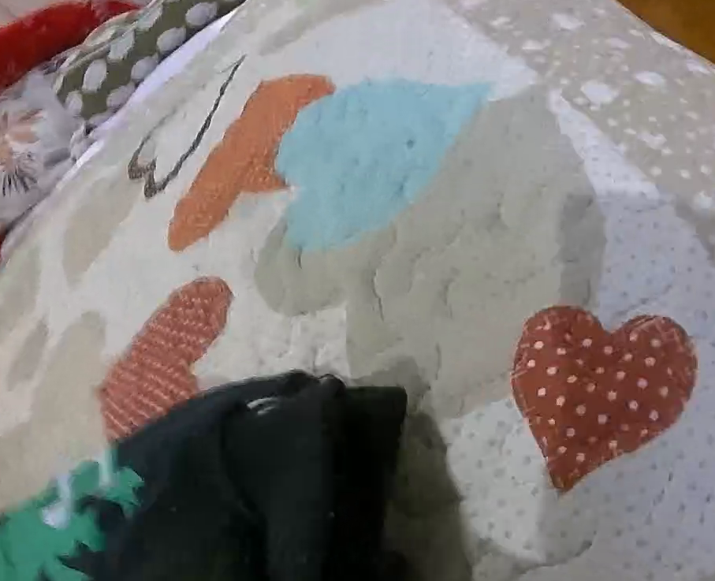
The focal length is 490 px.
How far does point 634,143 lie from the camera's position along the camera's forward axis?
0.422 ft

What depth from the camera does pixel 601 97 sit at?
0.14 metres

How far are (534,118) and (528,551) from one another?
131 mm

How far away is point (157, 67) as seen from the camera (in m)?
0.53

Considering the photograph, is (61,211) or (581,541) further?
(61,211)

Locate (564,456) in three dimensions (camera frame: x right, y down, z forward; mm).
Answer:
(47, 34, 96)

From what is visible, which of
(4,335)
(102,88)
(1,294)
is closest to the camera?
(4,335)

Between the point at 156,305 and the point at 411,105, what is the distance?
0.15m

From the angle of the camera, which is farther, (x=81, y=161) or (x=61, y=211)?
(x=81, y=161)

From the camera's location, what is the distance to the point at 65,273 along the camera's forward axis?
33.8cm

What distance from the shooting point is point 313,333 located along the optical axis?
0.15m

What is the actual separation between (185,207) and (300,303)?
126 mm

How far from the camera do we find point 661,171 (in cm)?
12.0

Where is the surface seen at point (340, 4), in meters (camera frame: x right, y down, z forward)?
(-0.004, -0.198, 0.291)

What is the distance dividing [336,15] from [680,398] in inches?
11.21

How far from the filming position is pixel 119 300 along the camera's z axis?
9.83 inches

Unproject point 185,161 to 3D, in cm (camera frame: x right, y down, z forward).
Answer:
(-10.5, -8.6, 28.8)

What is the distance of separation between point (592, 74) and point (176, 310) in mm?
197

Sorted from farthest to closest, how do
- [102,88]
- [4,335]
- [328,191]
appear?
[102,88]
[4,335]
[328,191]

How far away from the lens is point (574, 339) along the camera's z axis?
10.9cm

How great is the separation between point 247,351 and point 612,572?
0.430 ft

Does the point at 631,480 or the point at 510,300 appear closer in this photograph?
the point at 631,480

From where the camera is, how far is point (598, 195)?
125 mm
